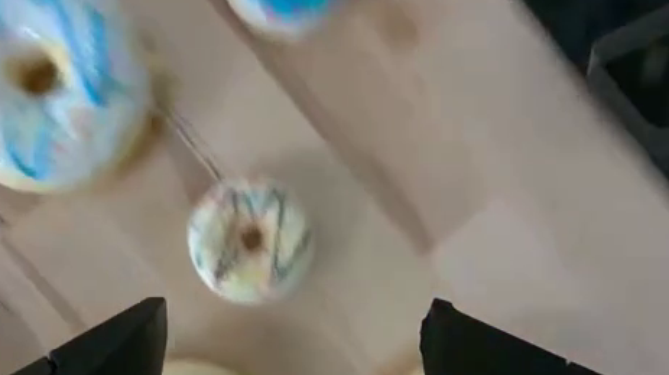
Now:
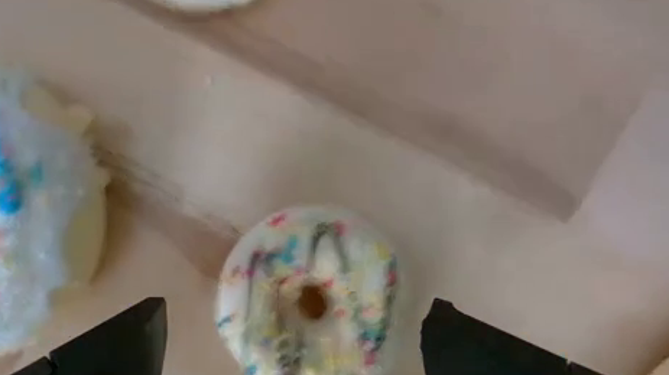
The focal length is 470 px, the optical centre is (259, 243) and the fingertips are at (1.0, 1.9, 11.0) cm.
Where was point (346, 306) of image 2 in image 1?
[270, 247]
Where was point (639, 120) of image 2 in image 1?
[488, 214]
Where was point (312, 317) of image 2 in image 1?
[248, 245]
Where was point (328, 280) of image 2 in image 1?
[267, 227]
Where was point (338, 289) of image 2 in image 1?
[271, 235]
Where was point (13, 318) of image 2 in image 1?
[67, 169]
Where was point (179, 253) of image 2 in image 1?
[179, 175]
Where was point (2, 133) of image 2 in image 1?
[107, 52]
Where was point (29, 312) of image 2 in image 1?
[78, 170]
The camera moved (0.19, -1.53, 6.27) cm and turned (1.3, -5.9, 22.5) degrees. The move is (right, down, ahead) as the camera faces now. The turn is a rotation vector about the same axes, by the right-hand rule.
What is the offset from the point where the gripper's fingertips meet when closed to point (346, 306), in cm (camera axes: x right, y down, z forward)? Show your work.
Match in image 1: (270, 247)
Lens distortion: small
Corrected for the turn = (270, 247) rotated by (-1.3, 5.9, -22.5) degrees = (320, 243)
Shift in y = 243 − 306 = -63 px
Pixels from centre = 243 − 243 = 0 px
Depth = (focal length × move down − pixels from centre × move ahead) / shift = (470 × (-1.53) − 0 × 6.27) / (-63) = (-719.1 − 0) / (-63) = -719.1 / (-63) = 11.4 cm
Right of the camera = (x − centre x) × depth / focal length = (346 − 259) × 11.4 / 470 = 2.1 cm
Down from the camera = (y − centre y) × depth / focal length = (306 − 243) × 11.4 / 470 = 1.5 cm
Offset = (right, down, depth) − fingertips = (2.1, 1.5, 11.4) − (1.0, 1.9, 11.0) = (1.1, -0.4, 0.4) cm
Between the fingers? maybe
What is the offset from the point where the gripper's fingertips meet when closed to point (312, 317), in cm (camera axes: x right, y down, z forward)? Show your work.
Match in image 1: (248, 245)
Lens distortion: small
Corrected for the turn = (248, 245) rotated by (-1.3, 5.9, -22.5) degrees = (299, 250)
Shift in y = 250 − 317 = -67 px
Pixels from centre = 250 − 243 = 7 px
Depth = (focal length × move down − pixels from centre × move ahead) / shift = (470 × (-1.53) − 7 × 6.27) / (-67) = (-719.1 − 43.89) / (-67) = -762.99 / (-67) = 11.4 cm
Right of the camera = (x − centre x) × depth / focal length = (312 − 259) × 11.4 / 470 = 1.3 cm
Down from the camera = (y − centre y) × depth / focal length = (317 − 243) × 11.4 / 470 = 1.8 cm
Offset = (right, down, depth) − fingertips = (1.3, 1.8, 11.4) − (1.0, 1.9, 11.0) = (0.3, -0.1, 0.4) cm
Between the fingers? yes
